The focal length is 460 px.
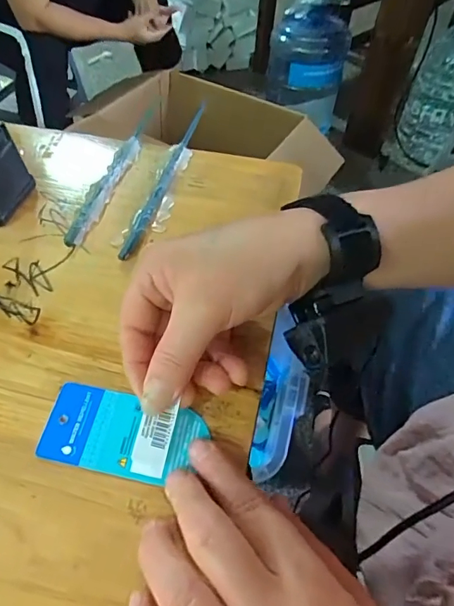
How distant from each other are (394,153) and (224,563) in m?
1.724

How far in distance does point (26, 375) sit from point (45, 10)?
124.2 cm

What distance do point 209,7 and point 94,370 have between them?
2.152 m

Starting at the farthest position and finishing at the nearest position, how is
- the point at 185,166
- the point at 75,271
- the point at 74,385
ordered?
the point at 185,166
the point at 75,271
the point at 74,385

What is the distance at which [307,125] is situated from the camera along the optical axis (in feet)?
3.839

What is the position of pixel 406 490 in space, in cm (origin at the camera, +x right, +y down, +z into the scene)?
(17.3, 18.4, 48.2)

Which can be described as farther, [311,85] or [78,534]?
[311,85]

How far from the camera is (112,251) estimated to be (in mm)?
347

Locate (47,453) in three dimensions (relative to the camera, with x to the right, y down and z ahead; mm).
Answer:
(-101, 83, 248)

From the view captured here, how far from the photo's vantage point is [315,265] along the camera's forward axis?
0.259 meters

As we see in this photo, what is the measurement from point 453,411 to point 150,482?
0.385 metres

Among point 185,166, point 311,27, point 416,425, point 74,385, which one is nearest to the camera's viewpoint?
point 74,385

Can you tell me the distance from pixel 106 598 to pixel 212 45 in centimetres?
227.5

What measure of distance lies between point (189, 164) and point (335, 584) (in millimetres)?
331

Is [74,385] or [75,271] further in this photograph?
[75,271]

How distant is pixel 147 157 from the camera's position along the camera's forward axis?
42.5 cm

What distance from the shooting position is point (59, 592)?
213 mm

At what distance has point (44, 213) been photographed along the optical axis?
37.0cm

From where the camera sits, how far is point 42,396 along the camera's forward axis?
27.0 centimetres

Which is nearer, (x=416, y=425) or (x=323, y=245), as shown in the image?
(x=323, y=245)

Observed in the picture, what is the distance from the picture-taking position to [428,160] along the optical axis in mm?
1668

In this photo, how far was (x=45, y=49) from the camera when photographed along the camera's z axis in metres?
1.216

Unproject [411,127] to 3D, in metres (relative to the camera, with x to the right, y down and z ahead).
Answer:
(0.630, -0.614, 1.664)
